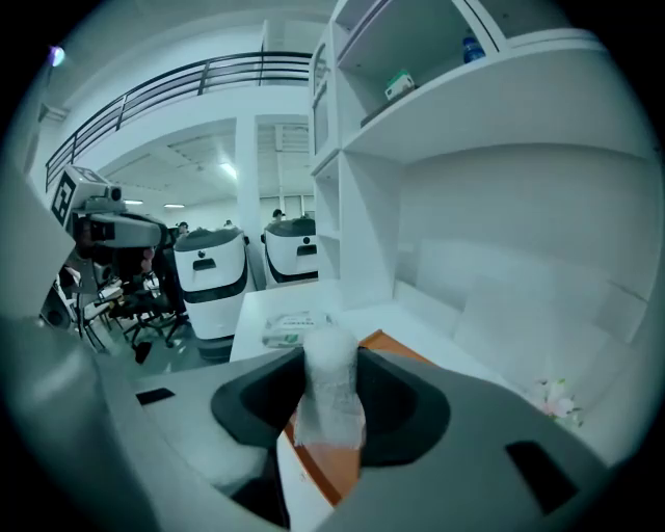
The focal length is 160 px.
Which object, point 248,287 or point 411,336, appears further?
point 248,287

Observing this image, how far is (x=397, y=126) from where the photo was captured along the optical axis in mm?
245

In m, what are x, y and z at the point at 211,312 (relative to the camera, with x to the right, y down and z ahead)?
(-0.946, 0.360, 0.996)

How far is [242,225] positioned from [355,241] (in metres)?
1.637

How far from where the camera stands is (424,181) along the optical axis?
0.459 metres

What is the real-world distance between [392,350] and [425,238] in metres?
0.412

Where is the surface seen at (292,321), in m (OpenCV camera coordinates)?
(-0.119, 0.159, 0.420)

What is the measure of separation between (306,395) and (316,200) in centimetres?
70.4

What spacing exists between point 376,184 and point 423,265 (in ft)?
1.098

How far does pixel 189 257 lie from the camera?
85.1 cm

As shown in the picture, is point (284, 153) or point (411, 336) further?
point (284, 153)

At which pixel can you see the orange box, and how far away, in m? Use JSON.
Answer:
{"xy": [395, 348], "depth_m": 0.278}

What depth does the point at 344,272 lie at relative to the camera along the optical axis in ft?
1.631

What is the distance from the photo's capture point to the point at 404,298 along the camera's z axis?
1.821 ft

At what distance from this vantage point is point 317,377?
0.089 meters

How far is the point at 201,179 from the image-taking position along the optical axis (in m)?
2.910

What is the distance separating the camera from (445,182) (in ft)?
1.273

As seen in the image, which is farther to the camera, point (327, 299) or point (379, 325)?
point (327, 299)
